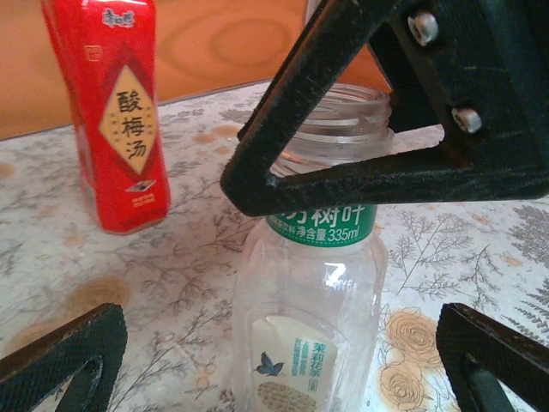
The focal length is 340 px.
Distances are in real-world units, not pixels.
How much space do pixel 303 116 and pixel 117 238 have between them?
0.240 metres

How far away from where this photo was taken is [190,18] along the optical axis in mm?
525

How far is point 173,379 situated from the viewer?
188 millimetres

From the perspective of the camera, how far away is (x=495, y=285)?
28.4 centimetres

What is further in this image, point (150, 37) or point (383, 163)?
point (150, 37)

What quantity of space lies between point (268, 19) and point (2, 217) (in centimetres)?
57.2

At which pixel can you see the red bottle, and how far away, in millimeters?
(112,112), 214 millimeters

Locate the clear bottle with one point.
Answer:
[309, 284]

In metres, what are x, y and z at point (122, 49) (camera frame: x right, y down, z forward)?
(-0.091, -0.092, 0.197)

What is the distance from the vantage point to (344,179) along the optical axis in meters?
0.086

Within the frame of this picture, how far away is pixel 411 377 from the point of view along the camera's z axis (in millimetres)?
208

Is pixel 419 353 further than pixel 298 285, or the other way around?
pixel 419 353

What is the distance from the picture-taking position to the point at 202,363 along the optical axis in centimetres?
19.8

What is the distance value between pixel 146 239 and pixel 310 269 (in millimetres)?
203

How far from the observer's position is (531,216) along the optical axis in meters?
0.383

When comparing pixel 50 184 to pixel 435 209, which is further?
pixel 435 209

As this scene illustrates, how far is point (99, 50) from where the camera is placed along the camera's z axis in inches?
7.47

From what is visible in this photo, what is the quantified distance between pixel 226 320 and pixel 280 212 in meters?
0.151

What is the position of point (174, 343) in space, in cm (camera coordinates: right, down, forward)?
(-6.2, 8.5, 20.6)
